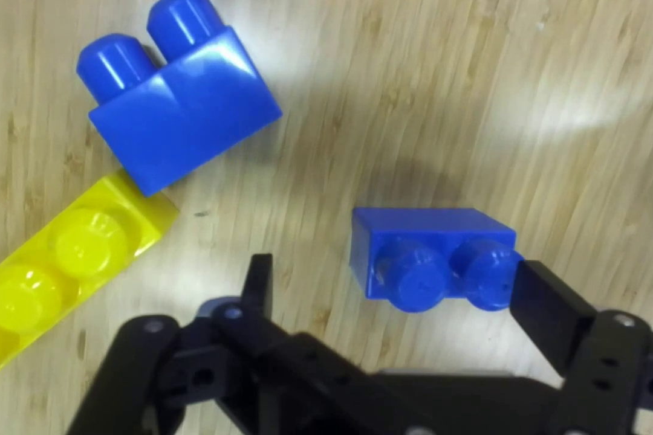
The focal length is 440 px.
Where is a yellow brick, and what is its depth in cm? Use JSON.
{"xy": [45, 284], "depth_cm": 15.5}
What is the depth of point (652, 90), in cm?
21.5
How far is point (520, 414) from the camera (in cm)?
8.5
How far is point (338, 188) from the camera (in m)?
0.21
